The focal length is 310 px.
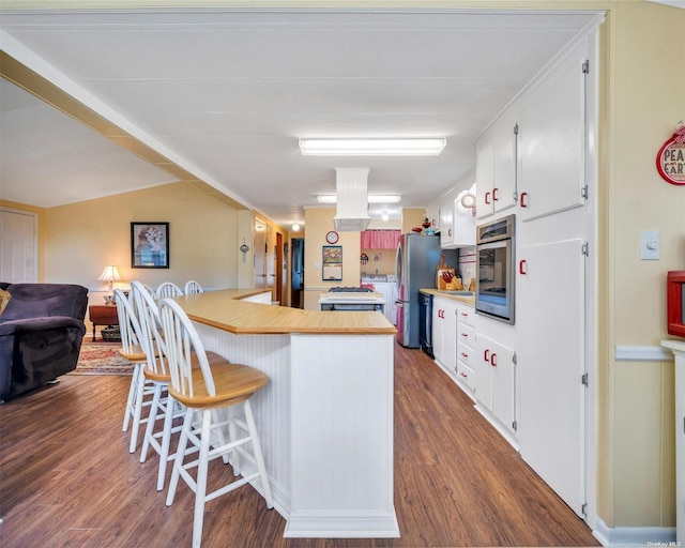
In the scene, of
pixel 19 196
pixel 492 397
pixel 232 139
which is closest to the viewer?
pixel 492 397

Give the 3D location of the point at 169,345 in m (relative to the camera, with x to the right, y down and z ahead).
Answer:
(-0.77, 0.32, 1.37)

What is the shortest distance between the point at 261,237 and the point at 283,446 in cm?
524

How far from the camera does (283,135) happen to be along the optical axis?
8.32ft

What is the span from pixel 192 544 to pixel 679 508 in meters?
1.98

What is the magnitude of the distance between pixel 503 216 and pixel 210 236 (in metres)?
4.81

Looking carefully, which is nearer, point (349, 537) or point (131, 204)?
point (349, 537)

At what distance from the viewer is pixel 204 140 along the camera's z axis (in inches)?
106

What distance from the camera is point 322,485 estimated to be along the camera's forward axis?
136 centimetres

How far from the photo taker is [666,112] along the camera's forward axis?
1307 millimetres

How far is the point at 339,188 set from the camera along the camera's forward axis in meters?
3.39

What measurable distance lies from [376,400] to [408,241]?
127 inches

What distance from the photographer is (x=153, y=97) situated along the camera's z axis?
2.01 meters

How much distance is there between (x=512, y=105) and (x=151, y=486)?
3100 mm

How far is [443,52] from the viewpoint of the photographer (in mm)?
1561

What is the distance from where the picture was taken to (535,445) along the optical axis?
5.72ft

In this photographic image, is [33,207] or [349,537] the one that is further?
[33,207]

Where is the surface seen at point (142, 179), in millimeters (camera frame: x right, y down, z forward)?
(-3224, -1530, 4984)

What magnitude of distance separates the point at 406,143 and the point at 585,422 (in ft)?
7.21

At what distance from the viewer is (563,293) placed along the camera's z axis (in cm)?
151

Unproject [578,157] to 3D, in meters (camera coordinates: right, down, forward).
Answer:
(1.09, -0.53, 1.42)

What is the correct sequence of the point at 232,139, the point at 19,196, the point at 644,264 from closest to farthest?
the point at 644,264
the point at 232,139
the point at 19,196
